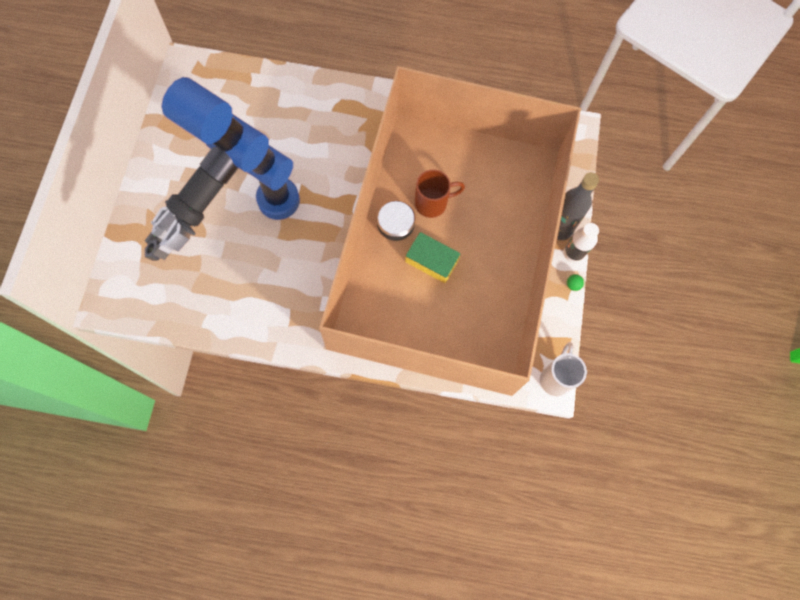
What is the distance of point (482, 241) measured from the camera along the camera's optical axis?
1479 mm

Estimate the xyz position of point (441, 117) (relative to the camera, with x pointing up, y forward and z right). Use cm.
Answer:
(42.5, 154.6, 9.7)

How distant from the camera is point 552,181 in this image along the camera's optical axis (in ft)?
5.022

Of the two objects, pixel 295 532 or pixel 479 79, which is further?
pixel 479 79

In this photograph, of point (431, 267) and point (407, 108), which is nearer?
point (431, 267)

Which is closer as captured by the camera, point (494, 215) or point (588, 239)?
point (588, 239)

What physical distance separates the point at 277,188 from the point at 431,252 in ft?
1.147

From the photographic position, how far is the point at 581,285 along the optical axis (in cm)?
142.2

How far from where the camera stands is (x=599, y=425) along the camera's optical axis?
2.166 metres

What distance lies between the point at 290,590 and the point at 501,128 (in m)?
1.459

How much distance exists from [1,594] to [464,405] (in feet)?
4.926

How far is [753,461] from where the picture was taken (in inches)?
84.42

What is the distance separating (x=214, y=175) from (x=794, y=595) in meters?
2.087

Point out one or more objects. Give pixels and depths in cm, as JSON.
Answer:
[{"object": "sponge", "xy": [432, 257], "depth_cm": 142.4}, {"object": "mug", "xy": [564, 372], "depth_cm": 139.2}]

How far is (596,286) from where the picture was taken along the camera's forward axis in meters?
2.315

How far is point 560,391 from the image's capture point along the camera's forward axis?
1324mm

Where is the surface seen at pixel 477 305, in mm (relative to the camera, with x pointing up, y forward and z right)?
(-12, 1433, 167)

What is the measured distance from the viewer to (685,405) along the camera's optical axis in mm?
2194
